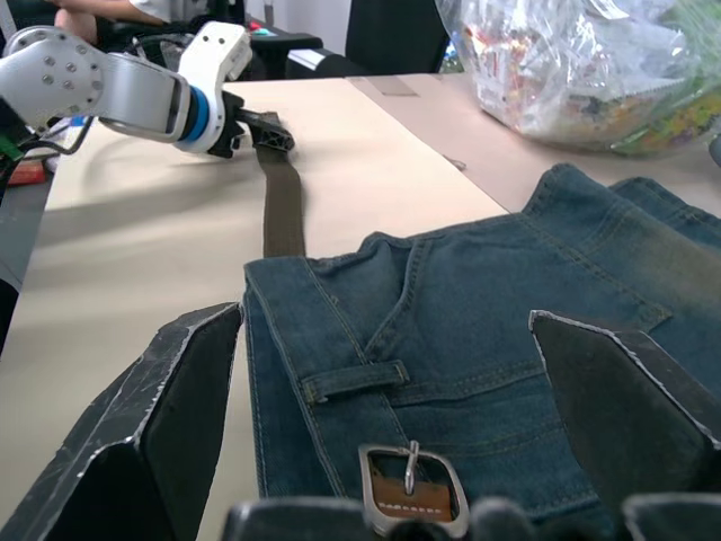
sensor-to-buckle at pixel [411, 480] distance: 174 millimeters
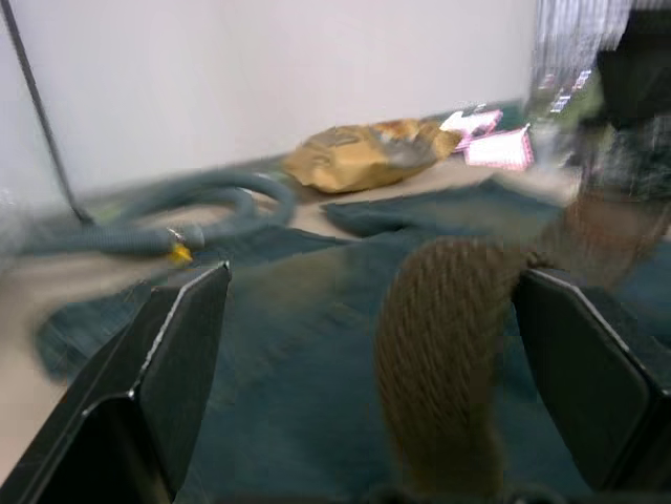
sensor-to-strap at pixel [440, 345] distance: 87 millimeters
